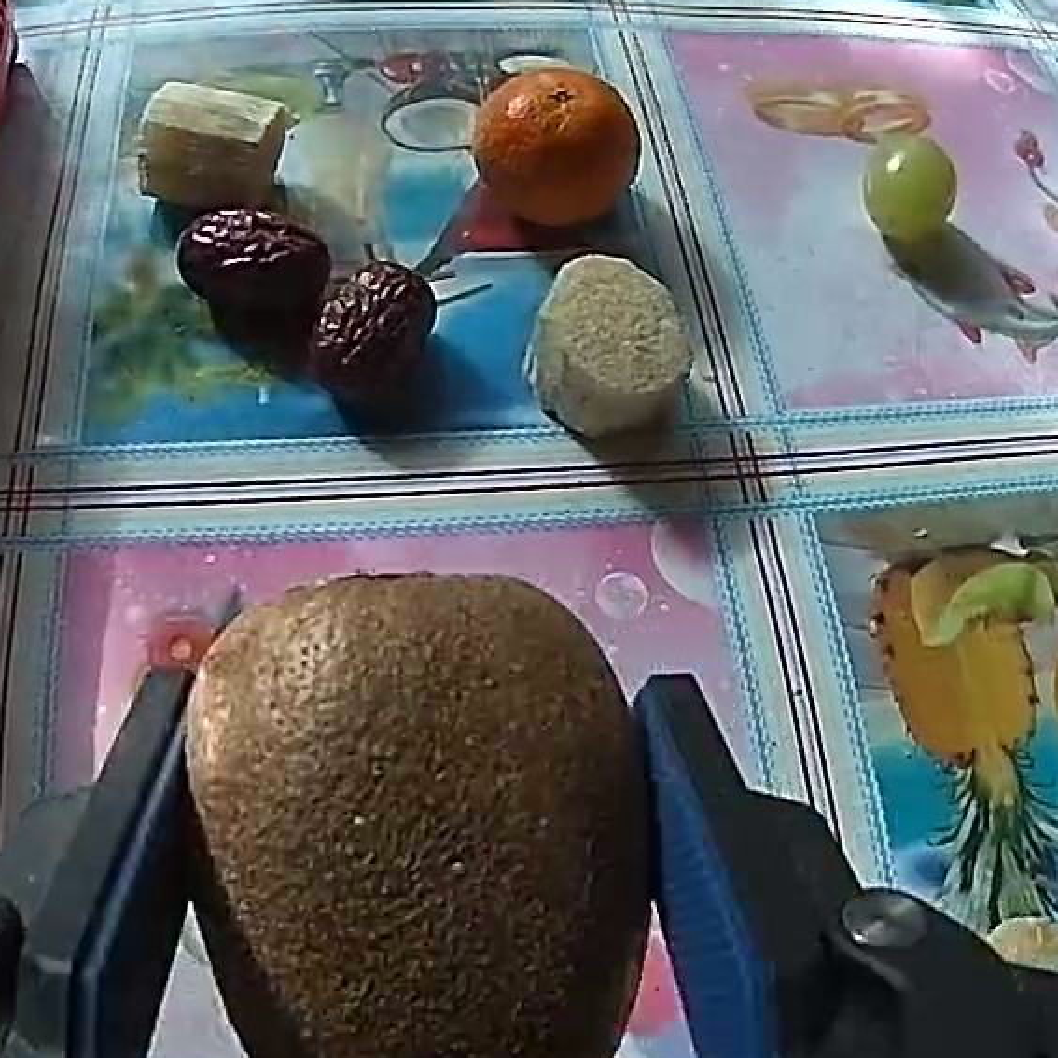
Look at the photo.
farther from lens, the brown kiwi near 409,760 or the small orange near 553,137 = small orange
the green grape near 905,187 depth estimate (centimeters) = 25.0
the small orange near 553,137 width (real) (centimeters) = 3.6
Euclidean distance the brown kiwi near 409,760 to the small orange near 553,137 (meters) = 0.167
